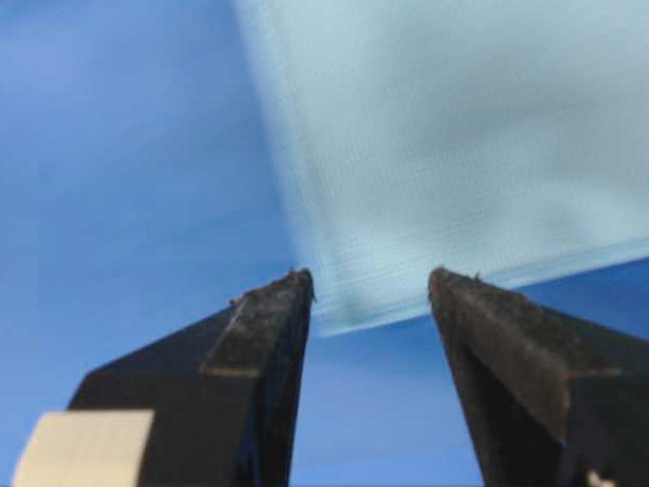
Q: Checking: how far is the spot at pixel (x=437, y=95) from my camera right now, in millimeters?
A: 198 mm
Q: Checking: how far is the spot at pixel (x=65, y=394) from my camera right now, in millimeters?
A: 241 mm
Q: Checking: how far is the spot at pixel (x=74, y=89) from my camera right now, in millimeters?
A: 229 mm
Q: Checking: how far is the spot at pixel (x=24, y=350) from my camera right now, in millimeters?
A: 244 mm
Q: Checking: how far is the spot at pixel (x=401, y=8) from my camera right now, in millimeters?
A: 199 mm
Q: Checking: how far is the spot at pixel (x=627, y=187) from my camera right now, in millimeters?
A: 187 mm
